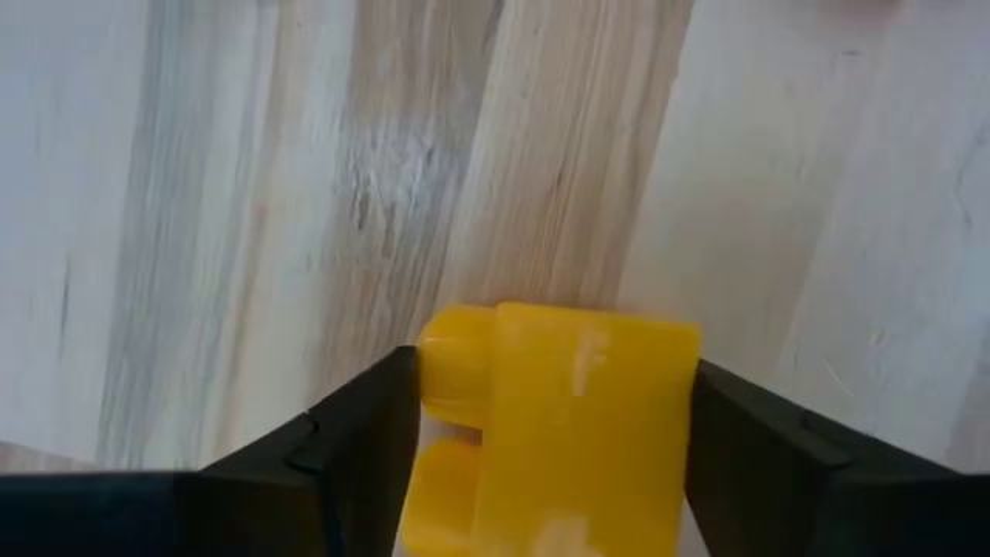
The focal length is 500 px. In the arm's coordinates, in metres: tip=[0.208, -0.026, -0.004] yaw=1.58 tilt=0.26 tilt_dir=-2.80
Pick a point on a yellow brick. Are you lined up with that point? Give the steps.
Yellow brick: pixel (580, 418)
Going straight down, the gripper lands at: (544, 370)
Error right in the image: about 0.006 m
Error up in the image: about -0.003 m
Image right, in the arm's axes = (cos(yaw), sin(yaw)) = (cos(1.58), sin(1.58)) = (-0.009, 1.000)
Image up, in the arm's axes = (-sin(yaw), cos(yaw)) = (-1.000, -0.009)
Move = error right * image right + error up * image up = 0.006 * (-0.009, 1.000) + (-0.003) * (-1.000, -0.009) = (0.003, 0.006) m
Goal = tip + move = (0.208, -0.026) + (0.003, 0.006) = (0.211, -0.020) m
Length of the move = sqrt(0.003^2 + 0.006^2) = 0.007 m
Lined up (within 0.02 m)? 0.007 < 0.02, so yes
